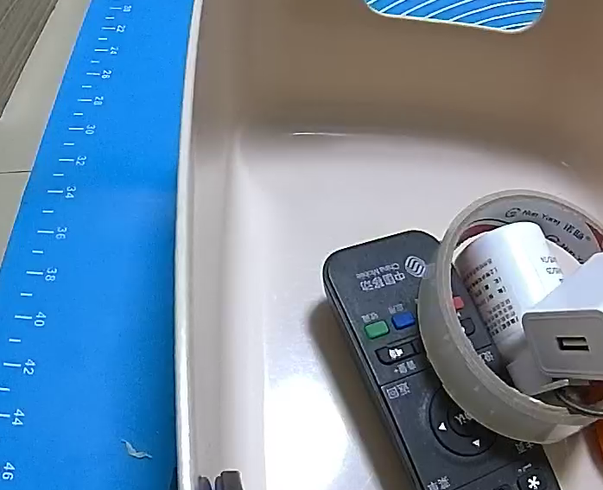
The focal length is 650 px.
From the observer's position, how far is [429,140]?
297mm

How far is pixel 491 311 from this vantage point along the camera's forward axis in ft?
0.707

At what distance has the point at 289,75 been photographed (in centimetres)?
26.8

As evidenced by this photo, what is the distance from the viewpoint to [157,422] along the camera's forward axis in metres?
0.211

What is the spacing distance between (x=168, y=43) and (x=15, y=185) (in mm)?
597

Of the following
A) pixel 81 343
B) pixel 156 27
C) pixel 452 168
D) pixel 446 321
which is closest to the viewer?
pixel 446 321

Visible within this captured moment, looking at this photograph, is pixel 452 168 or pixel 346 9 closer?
pixel 346 9

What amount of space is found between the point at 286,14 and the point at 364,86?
0.169 ft

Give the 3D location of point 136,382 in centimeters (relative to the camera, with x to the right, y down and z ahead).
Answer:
(-5.8, 4.8, 21.9)

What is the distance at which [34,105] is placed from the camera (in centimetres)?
92.2

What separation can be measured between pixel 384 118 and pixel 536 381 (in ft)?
0.473

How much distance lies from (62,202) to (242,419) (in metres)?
0.124

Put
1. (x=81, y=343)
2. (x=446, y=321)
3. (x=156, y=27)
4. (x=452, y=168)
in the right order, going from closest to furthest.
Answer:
(x=446, y=321) → (x=81, y=343) → (x=452, y=168) → (x=156, y=27)

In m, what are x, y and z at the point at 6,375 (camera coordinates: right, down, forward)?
(-0.106, 0.046, 0.213)

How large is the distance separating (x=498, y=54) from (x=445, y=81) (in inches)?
1.10

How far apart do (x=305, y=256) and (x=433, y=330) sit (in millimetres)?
69

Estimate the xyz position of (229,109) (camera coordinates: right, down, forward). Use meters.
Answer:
(-0.028, -0.055, 0.254)

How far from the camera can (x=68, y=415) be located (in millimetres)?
208

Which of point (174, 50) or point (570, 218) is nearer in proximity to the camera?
point (570, 218)

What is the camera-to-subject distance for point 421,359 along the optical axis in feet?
0.677

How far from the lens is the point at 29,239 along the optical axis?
0.248 m

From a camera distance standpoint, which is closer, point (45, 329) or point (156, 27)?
point (45, 329)

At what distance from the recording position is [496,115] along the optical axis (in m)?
0.294
